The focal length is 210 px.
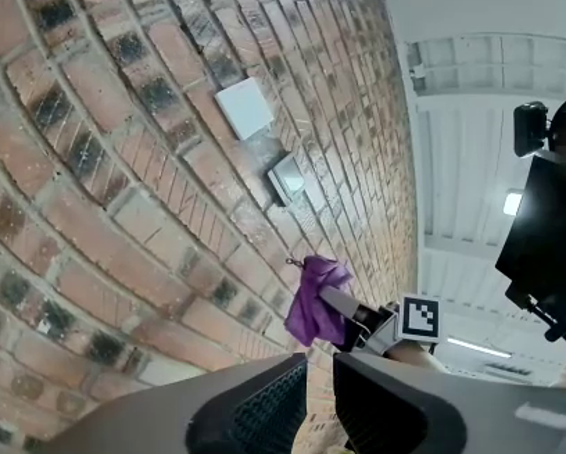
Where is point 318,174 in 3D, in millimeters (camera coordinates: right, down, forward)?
(88, -136, 521)

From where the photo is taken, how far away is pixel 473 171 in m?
1.227

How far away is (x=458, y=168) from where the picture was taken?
1305 millimetres

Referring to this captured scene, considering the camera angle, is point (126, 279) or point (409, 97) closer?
point (126, 279)

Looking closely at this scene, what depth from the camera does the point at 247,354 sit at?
0.423 metres

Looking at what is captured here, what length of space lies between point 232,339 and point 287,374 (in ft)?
1.201

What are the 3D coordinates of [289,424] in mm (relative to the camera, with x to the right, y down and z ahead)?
(0, 95, 78)

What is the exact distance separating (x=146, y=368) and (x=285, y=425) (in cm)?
33.2

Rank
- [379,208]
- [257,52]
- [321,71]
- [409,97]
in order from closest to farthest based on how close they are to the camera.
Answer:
[257,52] < [321,71] < [379,208] < [409,97]

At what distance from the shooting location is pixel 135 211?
10.35 inches

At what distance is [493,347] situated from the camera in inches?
81.49

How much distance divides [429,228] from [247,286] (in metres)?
2.168

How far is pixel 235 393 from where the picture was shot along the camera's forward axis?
2.51 inches

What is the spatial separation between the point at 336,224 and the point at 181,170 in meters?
0.447

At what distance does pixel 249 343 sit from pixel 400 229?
3.523 feet

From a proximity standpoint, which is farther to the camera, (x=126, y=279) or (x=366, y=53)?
(x=366, y=53)

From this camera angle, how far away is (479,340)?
235.9cm

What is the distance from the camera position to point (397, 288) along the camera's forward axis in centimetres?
132.0

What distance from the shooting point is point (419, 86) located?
1150 mm

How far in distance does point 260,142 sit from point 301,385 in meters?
0.386

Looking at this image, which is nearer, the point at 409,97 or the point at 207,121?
the point at 207,121

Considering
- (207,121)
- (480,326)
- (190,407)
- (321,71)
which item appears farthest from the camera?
(480,326)

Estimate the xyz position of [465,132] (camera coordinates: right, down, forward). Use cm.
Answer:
(127.9, -71.2, 110.7)
